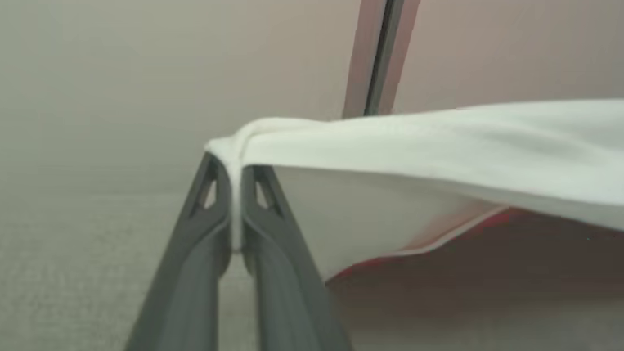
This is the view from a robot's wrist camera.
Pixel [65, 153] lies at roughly 47.4 cm from the camera.
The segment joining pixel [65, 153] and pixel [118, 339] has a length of 38.1 cm.
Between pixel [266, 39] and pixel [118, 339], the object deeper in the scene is pixel [266, 39].
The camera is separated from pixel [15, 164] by 47.5 cm.
